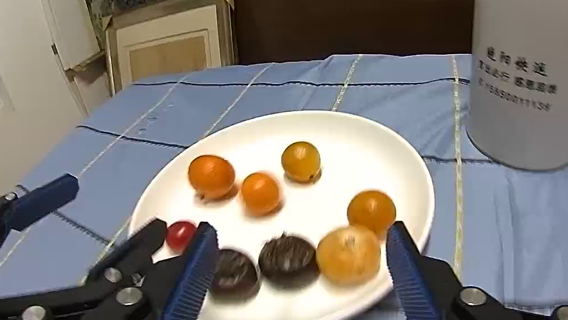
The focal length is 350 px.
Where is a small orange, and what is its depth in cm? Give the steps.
Pixel: (261, 194)
Edge pixels: (254, 173), (268, 213)
Size in the image = sqrt((268 - 254)^2 + (213 - 173)^2) = 42 px
Actual size ≈ 3.7 cm
Depth = focal length * actual size / size in the image = 350 * 3.7 / 42 = 30.8 cm
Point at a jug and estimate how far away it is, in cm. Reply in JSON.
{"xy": [537, 21], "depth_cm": 22.5}
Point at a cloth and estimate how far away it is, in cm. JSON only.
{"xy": [537, 243], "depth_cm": 22.4}
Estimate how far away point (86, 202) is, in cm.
36.4
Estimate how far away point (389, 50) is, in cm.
107.2
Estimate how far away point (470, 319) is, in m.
0.061
